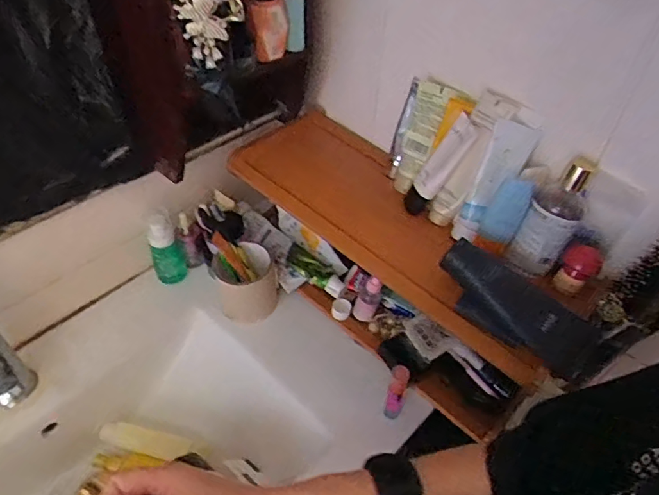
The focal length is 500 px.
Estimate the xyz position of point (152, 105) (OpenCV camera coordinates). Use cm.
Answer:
(-20.7, -16.6, 57.9)

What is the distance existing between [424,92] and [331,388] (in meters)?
0.406

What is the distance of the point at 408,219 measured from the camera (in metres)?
0.636

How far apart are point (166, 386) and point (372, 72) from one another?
0.548 meters

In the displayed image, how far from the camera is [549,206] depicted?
0.537 meters

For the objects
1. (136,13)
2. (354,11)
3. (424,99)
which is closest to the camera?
(136,13)

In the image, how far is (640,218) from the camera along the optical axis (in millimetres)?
537

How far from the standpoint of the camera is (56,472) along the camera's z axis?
672mm

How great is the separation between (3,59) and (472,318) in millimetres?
540

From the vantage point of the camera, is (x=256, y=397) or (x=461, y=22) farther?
(x=256, y=397)

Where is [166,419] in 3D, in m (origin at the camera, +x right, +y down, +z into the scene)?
(-0.238, 0.250, 0.722)

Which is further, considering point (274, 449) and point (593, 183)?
point (274, 449)

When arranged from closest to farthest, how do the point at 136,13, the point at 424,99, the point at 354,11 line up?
the point at 136,13
the point at 424,99
the point at 354,11

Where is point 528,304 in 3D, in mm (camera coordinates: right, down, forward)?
(205, 59, 509)

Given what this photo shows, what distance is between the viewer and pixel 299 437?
25.69 inches

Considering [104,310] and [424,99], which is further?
[104,310]

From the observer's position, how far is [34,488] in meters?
0.652

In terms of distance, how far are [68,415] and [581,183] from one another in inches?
27.99

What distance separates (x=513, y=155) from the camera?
0.563m

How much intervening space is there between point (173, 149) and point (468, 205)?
0.372 m

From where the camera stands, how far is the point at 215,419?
0.706 m

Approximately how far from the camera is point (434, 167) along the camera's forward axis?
0.610 metres

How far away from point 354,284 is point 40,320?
1.434 ft
